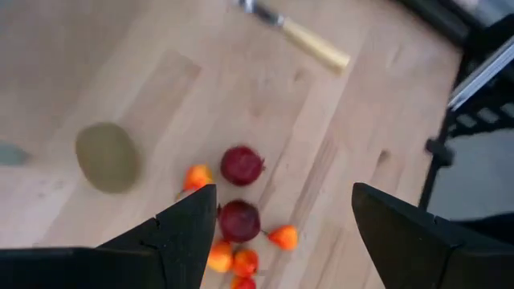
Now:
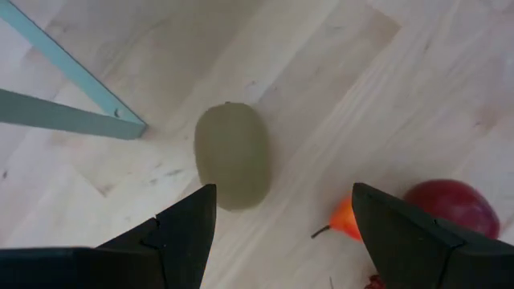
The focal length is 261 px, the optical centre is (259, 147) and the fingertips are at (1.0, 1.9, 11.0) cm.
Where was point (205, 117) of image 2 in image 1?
[82, 135]
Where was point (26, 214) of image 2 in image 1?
out of view
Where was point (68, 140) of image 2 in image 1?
out of view
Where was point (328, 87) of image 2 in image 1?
[166, 106]
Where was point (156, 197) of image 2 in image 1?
[46, 206]
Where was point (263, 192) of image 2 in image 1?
[133, 178]
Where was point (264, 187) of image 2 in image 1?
[133, 175]
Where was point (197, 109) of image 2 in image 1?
[71, 133]
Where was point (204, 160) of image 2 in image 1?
[85, 164]
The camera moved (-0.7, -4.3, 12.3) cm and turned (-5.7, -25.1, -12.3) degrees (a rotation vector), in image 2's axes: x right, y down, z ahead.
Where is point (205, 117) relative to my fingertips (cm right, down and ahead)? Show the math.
Match in image 1: (82, 135)
Lens distortion: small
Corrected for the turn = (82, 135) rotated by (5.7, 25.1, 12.3) degrees = (223, 92)
Parallax in y = 92 − 117 = -25 px
Pixels from centre = 92 − 147 = -55 px
Depth = (focal length × move down − pixels from centre × move ahead) / parallax = (261 × (-4.3) − (-55) × 12.3) / (-25) = (-1122.3 − (-676.5)) / (-25) = -445.8 / (-25) = 17.8 cm
Right of the camera = (x − centre x) × depth / focal length = (205 − 259) × 17.8 / 261 = -3.7 cm
Down from the camera = (y − centre y) × depth / focal length = (117 − 147) × 17.8 / 261 = -2.0 cm
From the fingertips = (right, down, depth) − fingertips = (-3.7, -2.0, 17.8) − (1.0, 1.9, 11.0) = (-4.7, -3.9, 6.8) cm
Between the fingers? no
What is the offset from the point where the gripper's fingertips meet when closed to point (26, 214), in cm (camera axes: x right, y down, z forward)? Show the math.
Match in image 1: out of view, so can't triangulate
Estimated depth ≈ 22.5 cm
Right of the camera ≈ -20.4 cm
Down from the camera ≈ 5.9 cm
From the fingertips = (right, down, depth) − fingertips = (-20.4, 5.9, 22.5) − (1.0, 1.9, 11.0) = (-21.4, 4.0, 11.5) cm
Between the fingers? no
